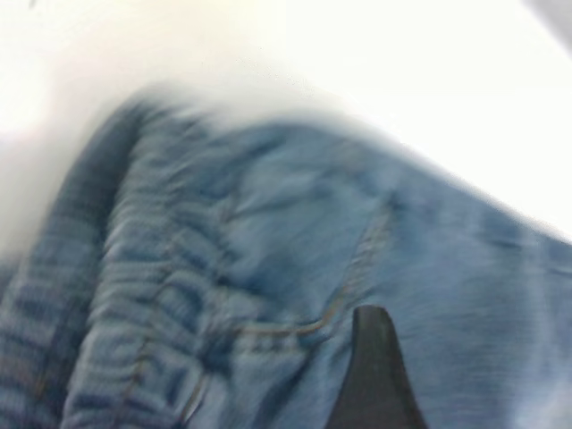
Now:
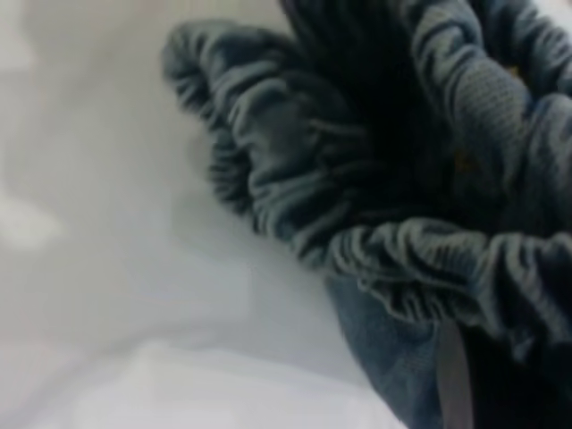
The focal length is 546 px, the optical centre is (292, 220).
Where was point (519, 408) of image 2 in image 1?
on the gripper
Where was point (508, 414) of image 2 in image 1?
on the gripper
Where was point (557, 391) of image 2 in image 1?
on the gripper
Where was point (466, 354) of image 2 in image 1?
on the gripper
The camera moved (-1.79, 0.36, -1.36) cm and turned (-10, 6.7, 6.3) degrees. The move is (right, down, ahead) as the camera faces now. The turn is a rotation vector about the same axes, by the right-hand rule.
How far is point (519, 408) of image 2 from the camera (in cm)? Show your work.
In image 1: it moves with the camera, so can't triangulate
Estimated depth ≈ 8.5 cm
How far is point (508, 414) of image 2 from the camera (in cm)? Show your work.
In image 1: it moves with the camera, so can't triangulate
Estimated depth ≈ 8.2 cm
